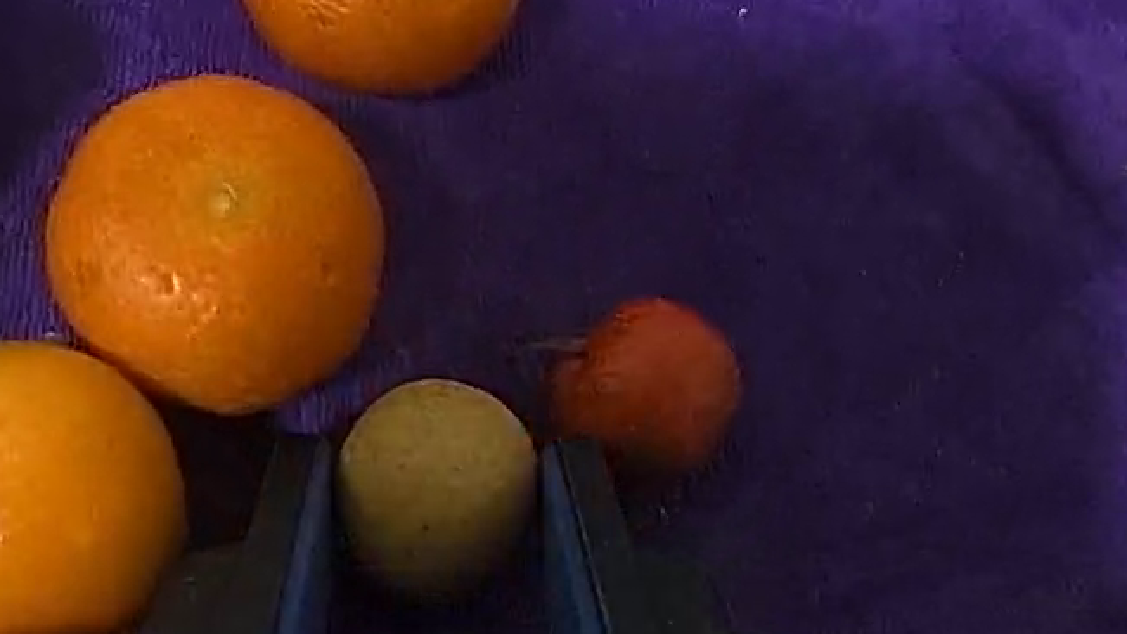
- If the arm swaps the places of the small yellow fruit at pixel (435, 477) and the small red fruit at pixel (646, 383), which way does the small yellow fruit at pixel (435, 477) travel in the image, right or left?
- Right
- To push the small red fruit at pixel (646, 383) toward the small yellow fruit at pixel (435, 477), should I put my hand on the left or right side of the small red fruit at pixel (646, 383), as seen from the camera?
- Right
